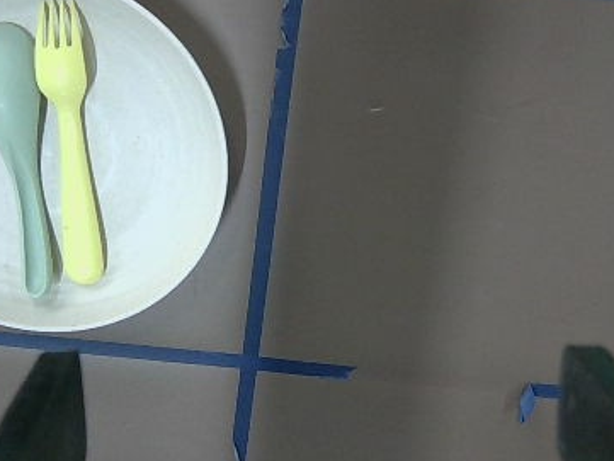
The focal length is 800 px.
Which one is more in the foreground, the spot at pixel (373, 300) or the spot at pixel (142, 2)? The spot at pixel (142, 2)
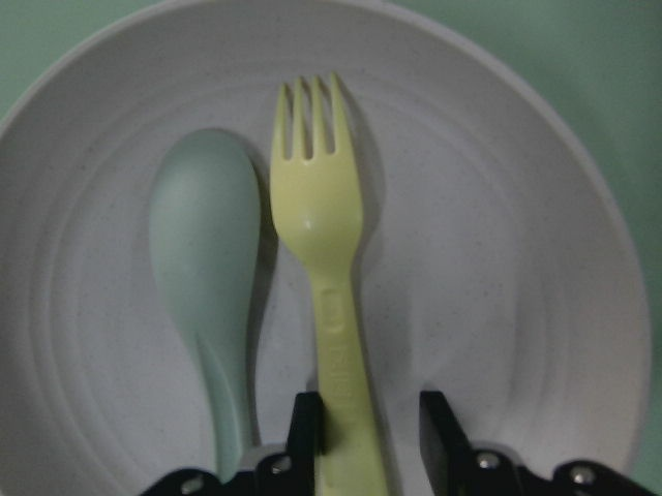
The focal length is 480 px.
Which one is more in the foreground, the spot at pixel (240, 472) or the spot at pixel (303, 394)? The spot at pixel (240, 472)
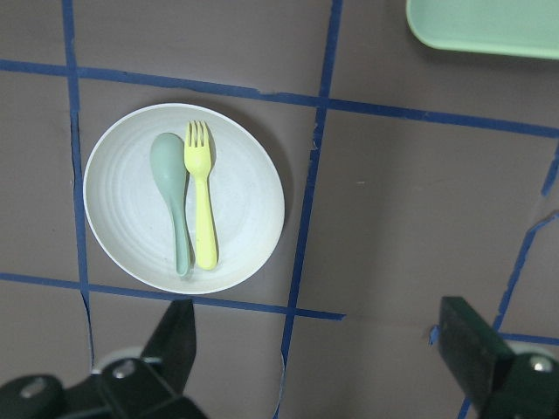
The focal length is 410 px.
Which one is more in the foreground, the spot at pixel (417, 64) or the spot at pixel (9, 290)? The spot at pixel (417, 64)
